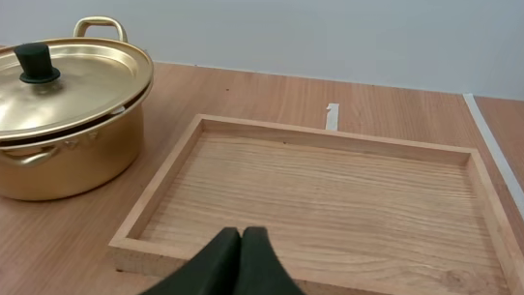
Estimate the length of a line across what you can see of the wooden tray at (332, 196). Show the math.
Actual size ~ 26.1 cm
Edges: (147, 185), (519, 249)
Apparent size = sqrt((519 - 147)**2 + (249 - 185)**2) = 377 px
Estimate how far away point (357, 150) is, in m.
0.343
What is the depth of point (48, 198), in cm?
28.9
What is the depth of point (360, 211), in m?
0.285
